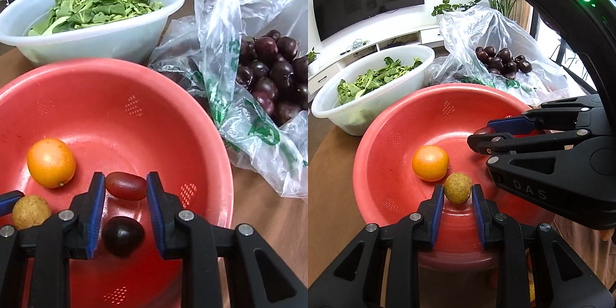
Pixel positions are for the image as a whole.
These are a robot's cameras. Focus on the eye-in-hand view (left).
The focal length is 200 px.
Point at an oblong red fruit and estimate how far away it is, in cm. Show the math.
Location: (126, 186)
Edge pixels: (122, 200), (129, 173)
Apparent size = sqrt((129 - 122)^2 + (200 - 173)^2) = 28 px
Real size: about 1.8 cm
Depth = focal length * real size / apparent size = 200 * 1.8 / 28 = 12.9 cm
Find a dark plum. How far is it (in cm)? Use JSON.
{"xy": [123, 235], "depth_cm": 11.4}
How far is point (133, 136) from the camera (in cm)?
16.6
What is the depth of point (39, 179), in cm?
13.6
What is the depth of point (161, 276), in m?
0.084
